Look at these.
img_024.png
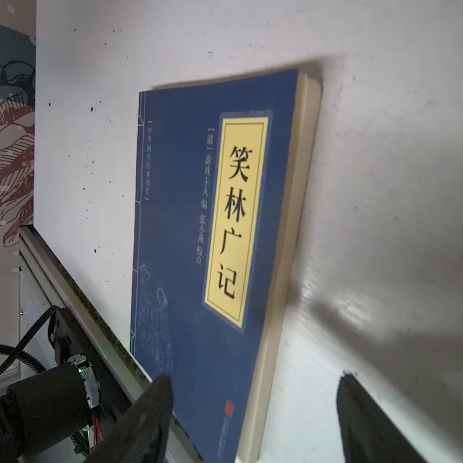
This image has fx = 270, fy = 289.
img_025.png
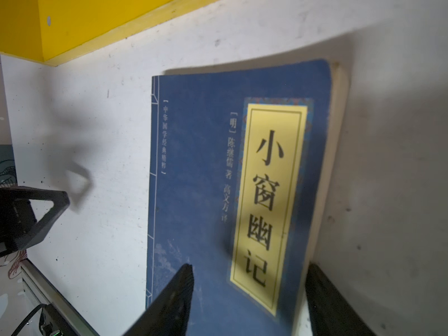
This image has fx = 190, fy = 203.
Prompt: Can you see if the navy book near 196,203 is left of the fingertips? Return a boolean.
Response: True

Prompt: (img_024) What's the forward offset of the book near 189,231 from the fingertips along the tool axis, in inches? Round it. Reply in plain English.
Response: In the gripper's forward direction, the gap from the tips to the book near 189,231 measures 3 in.

